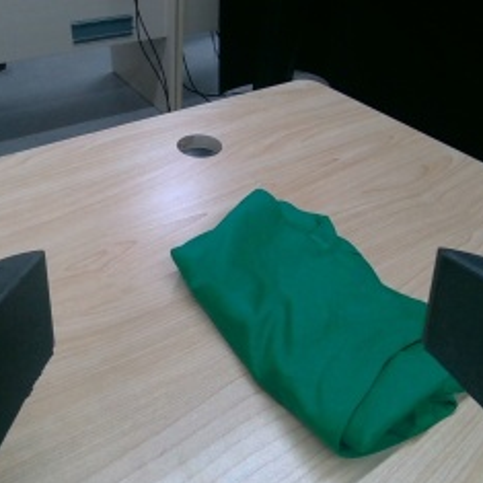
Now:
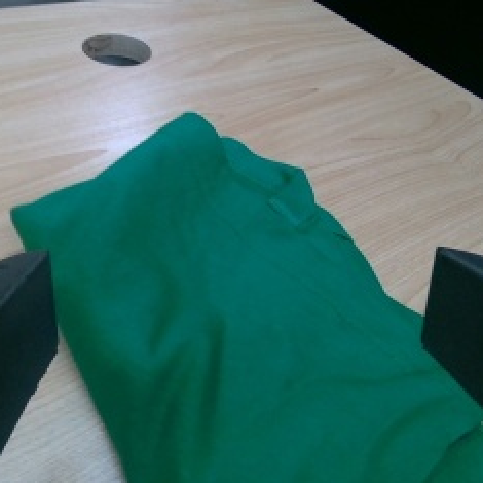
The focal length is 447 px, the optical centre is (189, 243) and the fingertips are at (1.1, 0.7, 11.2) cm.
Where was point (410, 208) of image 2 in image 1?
[402, 234]
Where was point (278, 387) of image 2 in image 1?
[321, 327]
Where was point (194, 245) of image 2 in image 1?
[269, 263]
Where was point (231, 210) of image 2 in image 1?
[287, 242]
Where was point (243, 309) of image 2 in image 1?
[300, 294]
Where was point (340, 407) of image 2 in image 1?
[352, 333]
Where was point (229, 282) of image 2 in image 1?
[290, 281]
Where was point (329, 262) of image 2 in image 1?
[347, 268]
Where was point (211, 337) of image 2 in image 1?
[285, 307]
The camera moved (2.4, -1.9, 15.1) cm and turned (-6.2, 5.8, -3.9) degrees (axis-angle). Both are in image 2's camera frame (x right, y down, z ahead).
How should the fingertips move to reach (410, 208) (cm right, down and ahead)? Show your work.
Same point in image 1: (402, 234)
Lens distortion: small
Corrected for the turn = (402, 234) rotated by (6.2, -5.8, 3.9) degrees = (352, 199)
Disparity in x = 352 - 410 = -58 px
Pixels from centre = 352 - 189 = 163 px
Depth = (focal length * move right - pixels from centre * move ahead) / disparity = (447 * 2.4 - 163 * 15.1) / (-58) = (1072.8 - 2461.3) / (-58) = -1388.5 / (-58) = 23.9 cm
Right of the camera = (x - centre x) * depth / focal length = (410 - 189) * 23.9 / 447 = 11.8 cm
Down from the camera = (y - centre y) * depth / focal length = (208 - 243) * 23.9 / 447 = -1.9 cm
From the fingertips = (right, down, depth) - fingertips = (11.8, -1.9, 23.9) - (1.1, 0.7, 11.2) = (10.7, -2.6, 12.7) cm
Would closing now pinch that exact spot? no
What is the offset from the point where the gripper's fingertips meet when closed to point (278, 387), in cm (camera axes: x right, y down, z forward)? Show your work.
Same point in image 1: (321, 327)
Lens distortion: small
Corrected for the turn = (321, 327) rotated by (6.2, -5.8, 3.9) degrees = (267, 283)
Disparity in y = 283 - 387 = -104 px
Pixels from centre = 283 - 243 = 40 px
Depth = (focal length * move down - pixels from centre * move ahead) / disparity = (447 * (-1.9) - 40 * 15.1) / (-104) = (-849.3 - 604) / (-104) = -1453.3 / (-104) = 14.0 cm
Right of the camera = (x - centre x) * depth / focal length = (278 - 189) * 14.0 / 447 = 2.8 cm
Down from the camera = (y - centre y) * depth / focal length = (387 - 243) * 14.0 / 447 = 4.5 cm
From the fingertips = (right, down, depth) - fingertips = (2.8, 4.5, 14.0) - (1.1, 0.7, 11.2) = (1.7, 3.8, 2.8) cm
Would closing now pinch that exact spot? no
